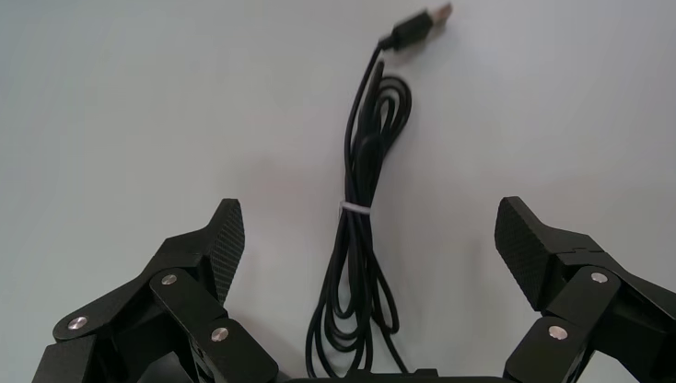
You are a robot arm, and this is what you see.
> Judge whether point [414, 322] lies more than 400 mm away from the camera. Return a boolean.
false
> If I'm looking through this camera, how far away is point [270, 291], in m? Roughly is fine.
Approximately 0.19 m.
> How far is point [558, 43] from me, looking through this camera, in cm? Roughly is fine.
It's about 17 cm away.
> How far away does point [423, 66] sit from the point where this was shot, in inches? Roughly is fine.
About 7 in from the camera.
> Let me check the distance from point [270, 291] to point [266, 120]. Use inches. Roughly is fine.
3 in or so.
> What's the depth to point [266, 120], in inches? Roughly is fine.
Looks like 8 in.
